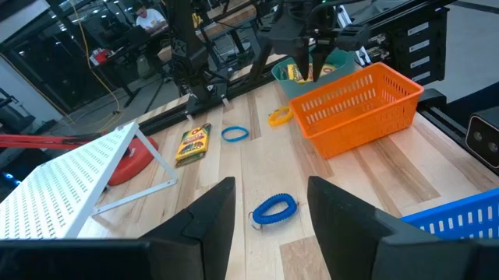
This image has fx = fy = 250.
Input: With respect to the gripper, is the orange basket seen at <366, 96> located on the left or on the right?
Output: right
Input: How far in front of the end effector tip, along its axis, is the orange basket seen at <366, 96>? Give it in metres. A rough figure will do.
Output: around 0.31 meters
